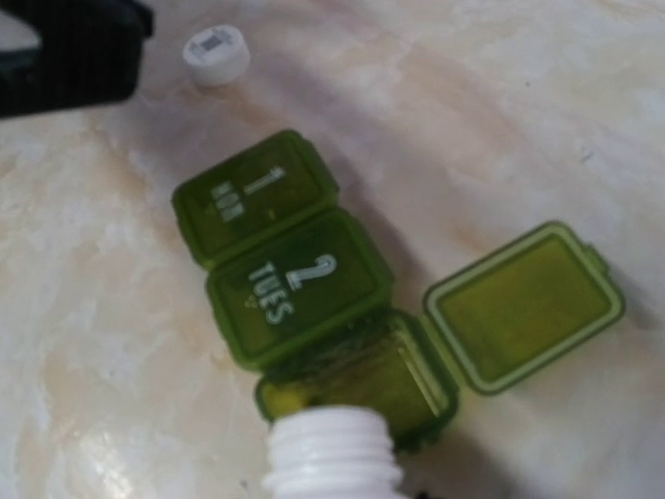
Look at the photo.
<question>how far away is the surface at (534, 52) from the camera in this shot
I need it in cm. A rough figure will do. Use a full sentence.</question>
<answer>From the lens, the surface at (534, 52) is about 18 centimetres away.</answer>
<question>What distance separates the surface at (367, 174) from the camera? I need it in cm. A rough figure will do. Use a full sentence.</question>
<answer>The estimated depth of the surface at (367, 174) from the camera is 17 centimetres.</answer>
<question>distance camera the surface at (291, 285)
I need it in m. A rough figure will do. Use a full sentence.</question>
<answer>The range from the camera to the surface at (291, 285) is 0.12 metres.</answer>
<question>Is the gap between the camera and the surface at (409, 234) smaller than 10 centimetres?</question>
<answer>no</answer>
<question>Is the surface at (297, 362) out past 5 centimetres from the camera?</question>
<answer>yes</answer>
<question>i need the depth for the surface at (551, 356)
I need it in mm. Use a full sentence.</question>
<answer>Measured from the camera, the surface at (551, 356) is 109 millimetres away.</answer>
